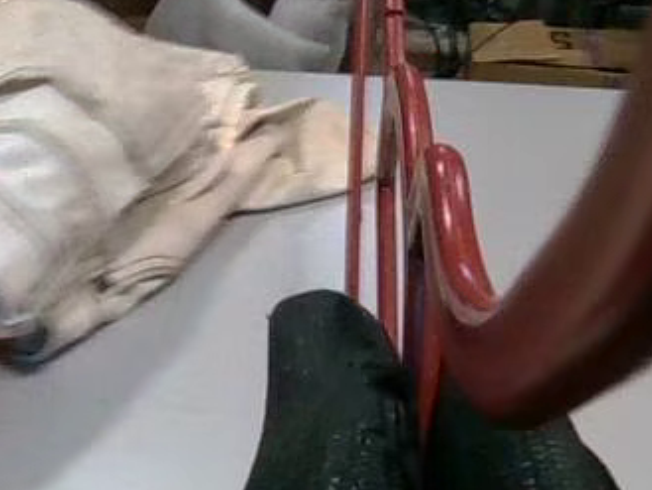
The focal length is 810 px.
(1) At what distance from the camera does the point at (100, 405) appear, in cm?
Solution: The depth is 33.0 centimeters.
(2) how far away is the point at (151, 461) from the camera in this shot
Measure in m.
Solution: Its depth is about 0.303 meters.
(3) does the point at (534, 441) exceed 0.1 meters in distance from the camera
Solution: No.
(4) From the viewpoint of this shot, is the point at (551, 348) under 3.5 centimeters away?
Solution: No.
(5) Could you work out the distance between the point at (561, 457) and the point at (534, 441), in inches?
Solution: Approximately 0.1 inches.
